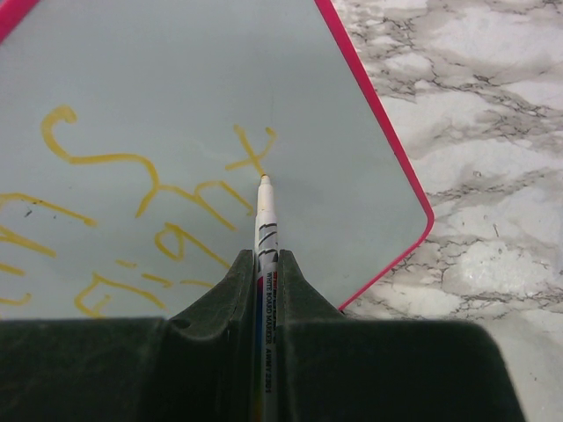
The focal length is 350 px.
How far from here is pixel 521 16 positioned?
322mm

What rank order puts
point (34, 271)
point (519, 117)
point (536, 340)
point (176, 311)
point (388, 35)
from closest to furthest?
point (34, 271) < point (176, 311) < point (536, 340) < point (519, 117) < point (388, 35)

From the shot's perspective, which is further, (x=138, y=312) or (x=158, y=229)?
(x=138, y=312)

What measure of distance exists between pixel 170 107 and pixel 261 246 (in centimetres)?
6.8

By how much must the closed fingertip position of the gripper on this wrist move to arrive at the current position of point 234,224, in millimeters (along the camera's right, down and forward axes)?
(-21, -13, 42)

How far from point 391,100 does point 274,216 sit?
0.243 m

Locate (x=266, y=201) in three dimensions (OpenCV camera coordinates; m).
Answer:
(-0.008, -0.005, 0.162)

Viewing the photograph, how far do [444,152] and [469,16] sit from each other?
14.2 centimetres

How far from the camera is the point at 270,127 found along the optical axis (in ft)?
0.536

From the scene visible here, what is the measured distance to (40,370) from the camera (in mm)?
32

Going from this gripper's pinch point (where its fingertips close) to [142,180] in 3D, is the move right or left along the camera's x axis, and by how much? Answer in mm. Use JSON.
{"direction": "left", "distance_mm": 57}

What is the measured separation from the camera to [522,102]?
30.7 cm

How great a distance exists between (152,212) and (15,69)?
0.247ft

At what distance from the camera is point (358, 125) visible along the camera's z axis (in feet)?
0.605

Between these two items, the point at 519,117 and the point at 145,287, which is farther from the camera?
the point at 519,117

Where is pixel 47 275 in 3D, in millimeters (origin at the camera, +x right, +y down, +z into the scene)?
(-114, 30, 164)

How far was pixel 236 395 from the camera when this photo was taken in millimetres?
64

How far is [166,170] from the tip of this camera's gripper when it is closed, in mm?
61

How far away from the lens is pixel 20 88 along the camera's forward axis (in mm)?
117

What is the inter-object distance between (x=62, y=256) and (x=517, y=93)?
373 mm

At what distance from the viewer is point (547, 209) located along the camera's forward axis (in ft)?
0.941

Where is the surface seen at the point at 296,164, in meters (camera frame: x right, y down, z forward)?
(0.007, -0.025, 0.183)

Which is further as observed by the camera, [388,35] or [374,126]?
[388,35]

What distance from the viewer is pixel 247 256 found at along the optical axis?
13.2cm

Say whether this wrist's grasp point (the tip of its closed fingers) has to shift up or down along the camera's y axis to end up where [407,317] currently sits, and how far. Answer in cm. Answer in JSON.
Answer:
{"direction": "down", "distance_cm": 7.3}

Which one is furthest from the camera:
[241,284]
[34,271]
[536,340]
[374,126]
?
[536,340]

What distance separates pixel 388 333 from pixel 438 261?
0.980 ft
